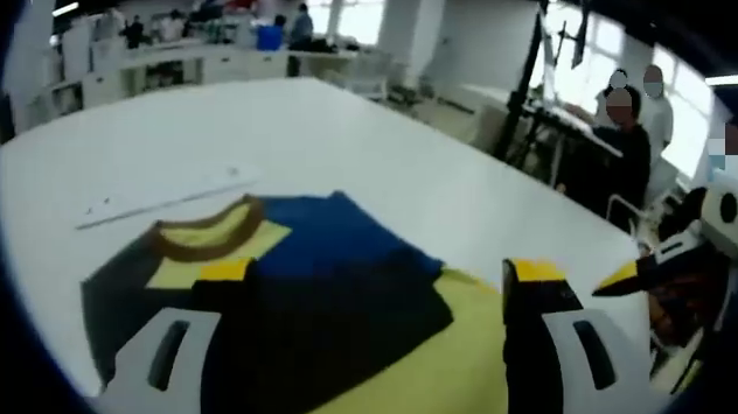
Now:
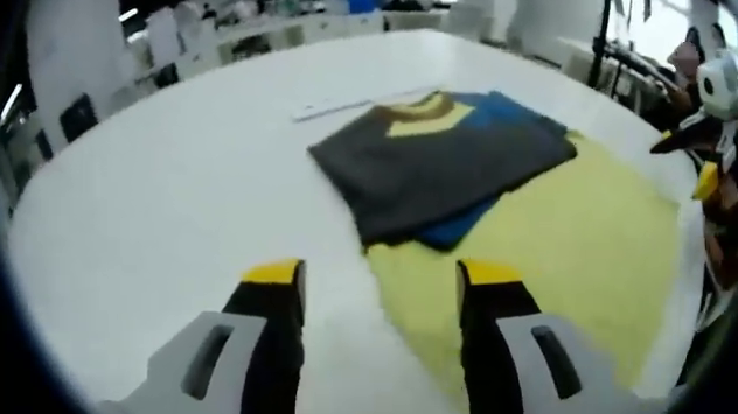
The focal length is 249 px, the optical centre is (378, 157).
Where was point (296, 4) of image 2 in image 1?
[220, 30]
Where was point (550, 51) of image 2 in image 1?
[463, 98]
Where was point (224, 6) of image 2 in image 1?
[153, 20]
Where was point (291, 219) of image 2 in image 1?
out of view
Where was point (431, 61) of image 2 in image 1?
[271, 131]
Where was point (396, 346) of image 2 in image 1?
out of view
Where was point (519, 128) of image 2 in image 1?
[317, 298]
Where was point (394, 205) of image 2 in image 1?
out of view
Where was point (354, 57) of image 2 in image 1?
[190, 119]
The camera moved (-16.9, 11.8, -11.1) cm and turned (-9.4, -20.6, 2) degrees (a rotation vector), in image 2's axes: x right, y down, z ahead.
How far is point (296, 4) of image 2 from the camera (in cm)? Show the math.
In image 1: (220, 30)
Lens distortion: too large to triangulate
Depth ≈ 434.5 cm
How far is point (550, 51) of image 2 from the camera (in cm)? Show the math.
In image 1: (463, 98)
Lens distortion: too large to triangulate
Depth ≈ 325.7 cm
